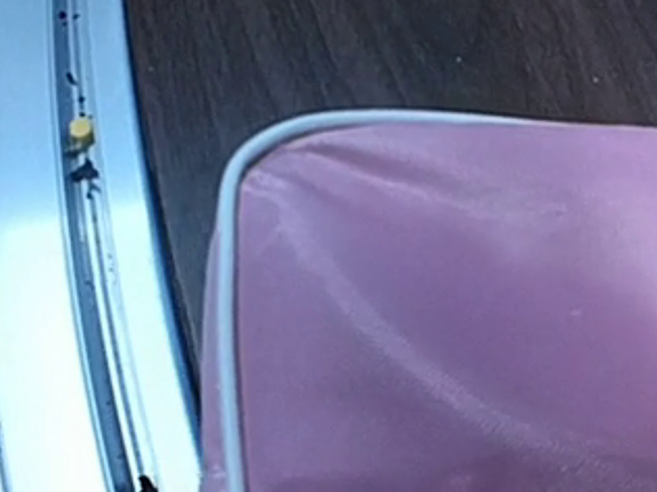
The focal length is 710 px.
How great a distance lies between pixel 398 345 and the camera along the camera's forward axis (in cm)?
12.4

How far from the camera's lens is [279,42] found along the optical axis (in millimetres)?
163

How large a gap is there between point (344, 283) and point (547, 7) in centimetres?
9.7

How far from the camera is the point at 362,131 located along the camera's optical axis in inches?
5.75

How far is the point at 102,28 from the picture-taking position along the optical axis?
0.17 meters

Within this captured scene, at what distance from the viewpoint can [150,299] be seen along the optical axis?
0.14 metres

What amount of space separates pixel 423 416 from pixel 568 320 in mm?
34

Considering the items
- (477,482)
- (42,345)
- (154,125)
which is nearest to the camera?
(477,482)

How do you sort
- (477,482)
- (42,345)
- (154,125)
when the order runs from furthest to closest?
(154,125) > (42,345) > (477,482)

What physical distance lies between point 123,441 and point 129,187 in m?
0.05

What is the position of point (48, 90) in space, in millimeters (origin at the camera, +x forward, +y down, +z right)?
(157, -37, -67)

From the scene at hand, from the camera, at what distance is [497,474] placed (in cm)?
11.3

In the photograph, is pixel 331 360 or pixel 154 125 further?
pixel 154 125

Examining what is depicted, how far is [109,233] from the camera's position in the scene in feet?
0.47

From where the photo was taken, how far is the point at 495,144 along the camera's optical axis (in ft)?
0.48

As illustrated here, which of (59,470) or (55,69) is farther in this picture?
(55,69)

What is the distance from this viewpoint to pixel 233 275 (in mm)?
132

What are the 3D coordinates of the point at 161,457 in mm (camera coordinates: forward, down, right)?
(125, 39, -32)

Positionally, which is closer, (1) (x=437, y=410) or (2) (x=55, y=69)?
(1) (x=437, y=410)

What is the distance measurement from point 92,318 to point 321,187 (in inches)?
2.08

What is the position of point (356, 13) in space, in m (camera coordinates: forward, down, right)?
(0.168, -0.057, 0.006)

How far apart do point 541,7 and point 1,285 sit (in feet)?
0.48

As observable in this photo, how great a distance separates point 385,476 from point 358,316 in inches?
1.16
